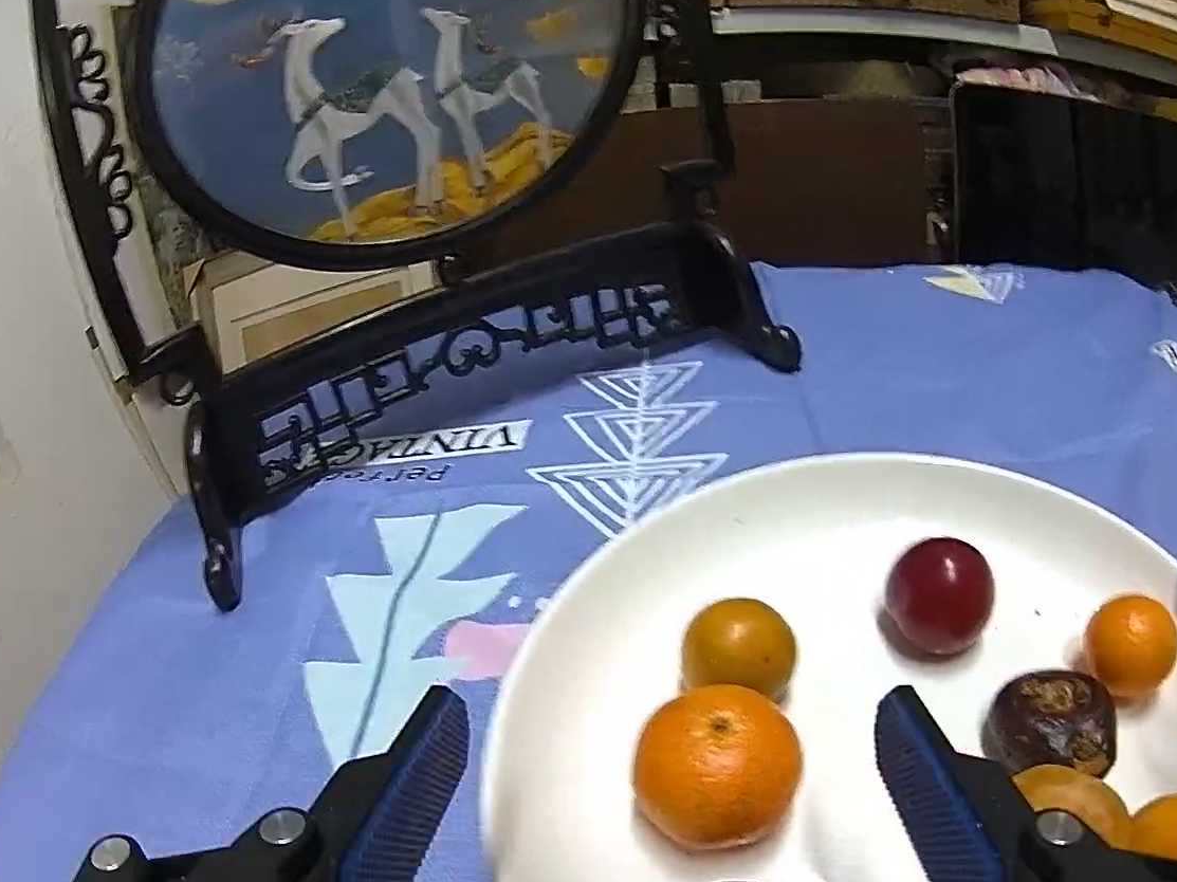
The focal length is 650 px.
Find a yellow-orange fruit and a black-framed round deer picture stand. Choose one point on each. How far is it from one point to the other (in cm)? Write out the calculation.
Yellow-orange fruit: at (740, 646), depth ≈ 19.0 cm
Black-framed round deer picture stand: at (384, 47), depth ≈ 25.6 cm
Difference across the image ≈ 34.5 cm
Depth difference = 25.6 - 19.0 = 6.6 cm
Total distance = √(difference across the image² + depth difference²) = √(34.5² + 6.6²) = 35.1 cm
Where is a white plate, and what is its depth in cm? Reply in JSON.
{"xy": [1050, 512], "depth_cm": 23.3}
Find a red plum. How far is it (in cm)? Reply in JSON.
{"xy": [939, 596], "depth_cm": 20.0}
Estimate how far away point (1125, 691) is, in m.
0.172
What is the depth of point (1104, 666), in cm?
17.6
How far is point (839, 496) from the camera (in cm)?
26.1
